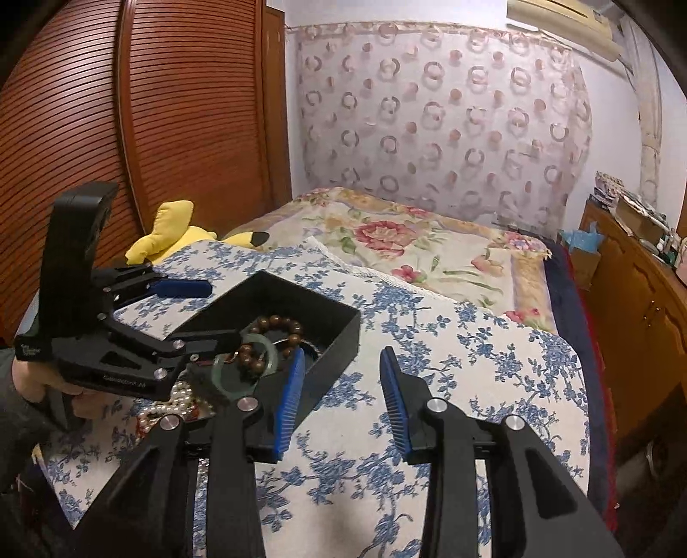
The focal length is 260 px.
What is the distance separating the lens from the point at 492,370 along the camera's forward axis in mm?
234

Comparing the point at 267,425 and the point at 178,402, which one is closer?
the point at 267,425

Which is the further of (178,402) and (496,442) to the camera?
(178,402)

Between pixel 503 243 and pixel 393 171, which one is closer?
pixel 503 243

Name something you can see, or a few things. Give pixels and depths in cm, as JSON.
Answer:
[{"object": "yellow plush toy", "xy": [171, 232], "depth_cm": 59.9}]

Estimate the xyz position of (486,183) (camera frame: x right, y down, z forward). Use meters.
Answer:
(1.056, -0.782, 1.617)

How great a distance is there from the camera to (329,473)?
16.5 centimetres

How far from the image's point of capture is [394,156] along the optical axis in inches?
71.22

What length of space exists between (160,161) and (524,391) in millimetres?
1117

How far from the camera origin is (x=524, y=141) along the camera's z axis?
4.244ft

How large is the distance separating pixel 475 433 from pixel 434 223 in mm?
1240

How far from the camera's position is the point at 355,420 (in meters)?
0.203

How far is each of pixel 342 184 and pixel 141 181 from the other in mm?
1714

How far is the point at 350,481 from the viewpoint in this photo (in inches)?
6.25

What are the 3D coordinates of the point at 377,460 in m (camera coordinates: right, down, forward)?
(0.027, 0.131, 0.172)

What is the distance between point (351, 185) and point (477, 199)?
3.379 feet

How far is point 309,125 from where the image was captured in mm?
1913

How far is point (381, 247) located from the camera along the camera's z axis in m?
1.007
